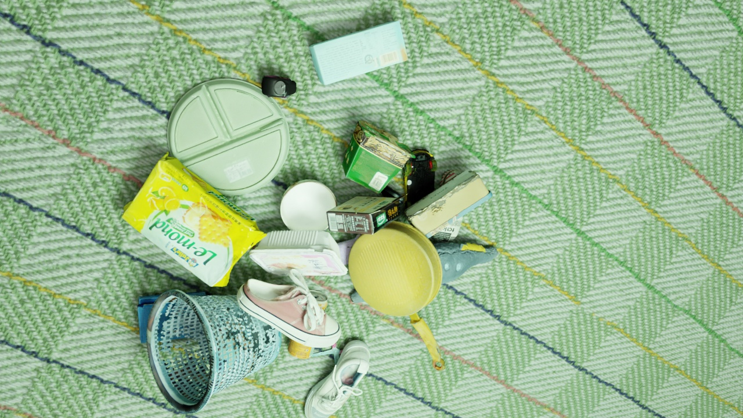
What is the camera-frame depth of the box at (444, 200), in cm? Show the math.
Opposite edges: (412, 225), (481, 178)
Physical span across the line of sight ≈ 17.0 cm
Apparent span = √((481 − 412)² + (225 − 178)²) = 83 px
Focal length ≈ 530 px
Distance = focal length × physical span / apparent span = 530 × 17.0 / 83 = 108.6 cm
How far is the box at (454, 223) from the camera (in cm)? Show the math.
Opposite edges: (456, 170), (445, 241)
Physical span across the line of sight ≈ 15.6 cm
Apparent span = √((456 − 445)² + (241 − 170)²) = 72 px
Distance = focal length × physical span / apparent span = 530 × 15.6 / 72 = 114.8 cm
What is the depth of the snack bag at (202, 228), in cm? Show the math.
Opposite edges: (144, 183), (240, 258)
Physical span across the line of sight ≈ 23.0 cm
Apparent span = √((240 − 144)² + (258 − 183)²) = 122 px
Distance = focal length × physical span / apparent span = 530 × 23.0 / 122 = 99.9 cm
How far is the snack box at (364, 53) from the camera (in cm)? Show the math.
Opposite edges: (314, 66), (404, 40)
Physical span across the line of sight ≈ 17.6 cm
Apparent span = √((404 − 314)² + (66 − 40)²) = 94 px
Distance = focal length × physical span / apparent span = 530 × 17.6 / 94 = 99.2 cm
